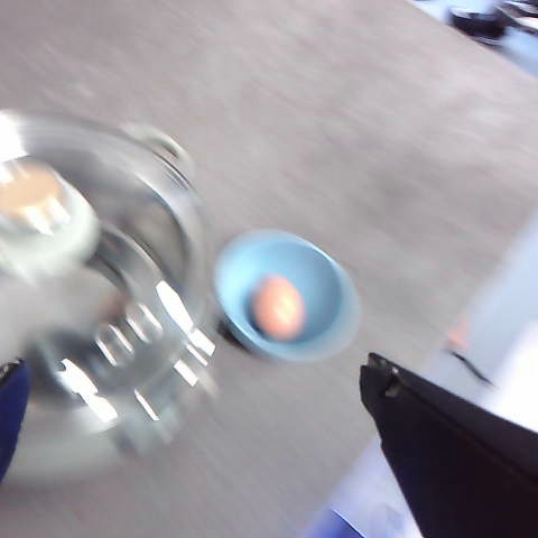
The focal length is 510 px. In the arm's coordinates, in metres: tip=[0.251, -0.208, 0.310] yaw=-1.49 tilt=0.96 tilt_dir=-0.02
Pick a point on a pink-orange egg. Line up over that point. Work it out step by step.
Pink-orange egg: pixel (278, 306)
Where the gripper would land: (138, 529)
Gap right in the picture ≈ 0.111 m
Gap up in the picture ≈ 0.174 m
Picture right, in the arm's axes = (cos(yaw), sin(yaw)) = (cos(-1.49), sin(-1.49)) = (0.081, -0.997)
Picture up, in the arm's axes = (-sin(yaw), cos(yaw)) = (0.997, 0.081)
Move = gap right × picture right + gap up × picture up = 0.111 × (0.081, -0.997) + 0.174 × (0.997, 0.081) = (0.182, -0.097) m
New position = tip + move = (0.251, -0.208) + (0.182, -0.097) = (0.433, -0.305) m
Distance to move = √(0.182² + (-0.097)²) = 0.206 m
Lined up before the move (within 0.02 m)? 0.206 ≥ 0.02, so no
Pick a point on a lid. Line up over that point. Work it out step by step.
Lid: pixel (33, 270)
Where the gripper would land: (138, 529)
Gap right in the picture ≈ -0.078 m
Gap up in the picture ≈ 0.117 m
Picture right, in the arm's axes = (cos(yaw), sin(yaw)) = (cos(-1.49), sin(-1.49)) = (0.081, -0.997)
Picture up, in the arm's axes = (-sin(yaw), cos(yaw)) = (0.997, 0.081)
Move = gap right × picture right + gap up × picture up = -0.078 × (0.081, -0.997) + 0.117 × (0.997, 0.081) = (0.110, 0.087) m
New position = tip + move = (0.251, -0.208) + (0.110, 0.087) = (0.361, -0.121) m
Distance to move = √(0.110² + 0.087²) = 0.140 m
Lined up before the move (within 0.02 m)? 0.140 ≥ 0.02, so no
